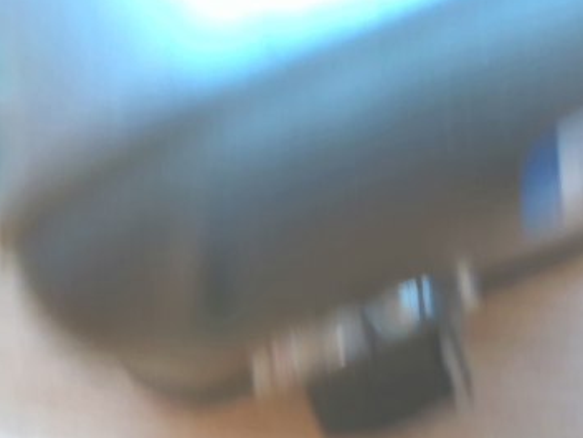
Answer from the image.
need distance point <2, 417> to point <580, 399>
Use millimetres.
about 119 mm
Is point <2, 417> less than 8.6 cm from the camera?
no
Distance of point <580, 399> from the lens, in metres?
about 0.212 m
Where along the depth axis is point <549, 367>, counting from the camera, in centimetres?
about 21.2 cm
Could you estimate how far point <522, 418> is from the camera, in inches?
about 8.3 in
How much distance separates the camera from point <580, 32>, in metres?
about 0.113 m
